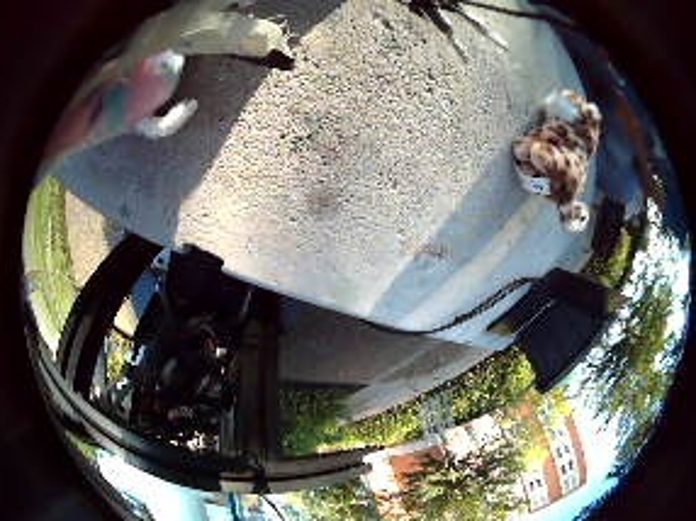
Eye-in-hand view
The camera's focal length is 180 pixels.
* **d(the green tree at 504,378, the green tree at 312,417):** 388.6 cm
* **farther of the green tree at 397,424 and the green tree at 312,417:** the green tree at 397,424
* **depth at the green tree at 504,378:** 274.7 cm
